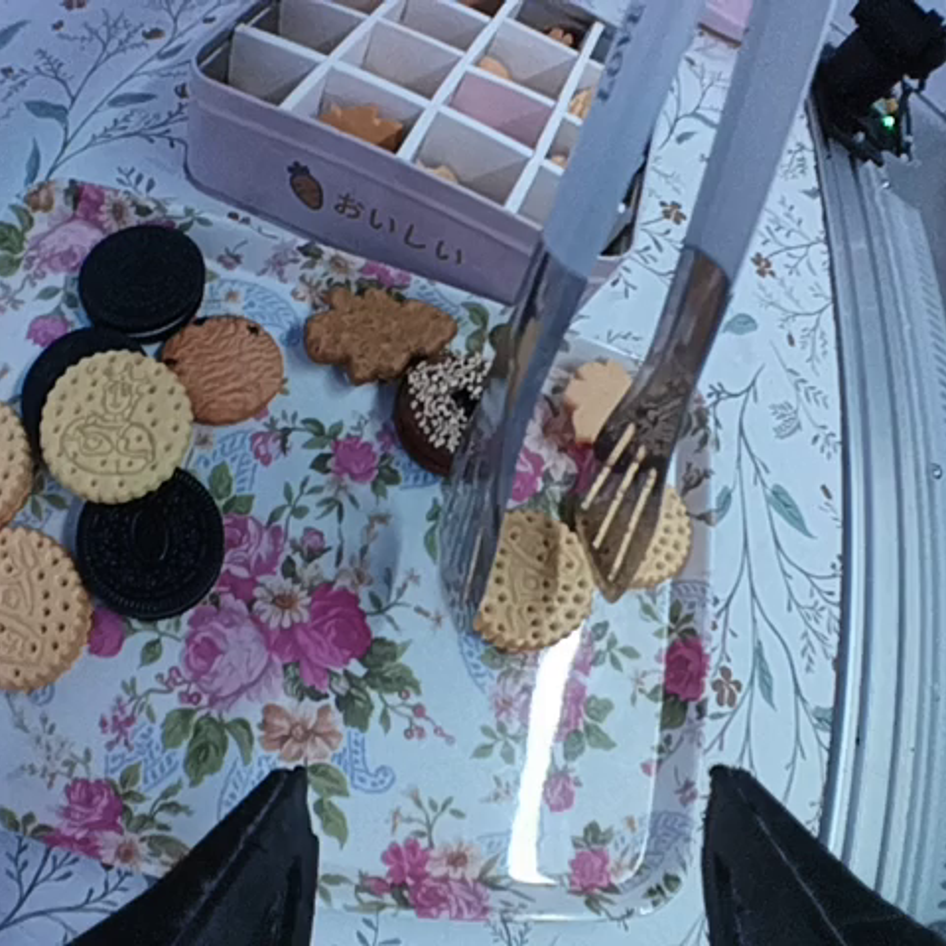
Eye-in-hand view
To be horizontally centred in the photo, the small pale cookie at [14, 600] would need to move right.
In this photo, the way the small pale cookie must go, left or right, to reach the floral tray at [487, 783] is right.
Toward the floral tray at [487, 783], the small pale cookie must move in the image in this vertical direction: down.
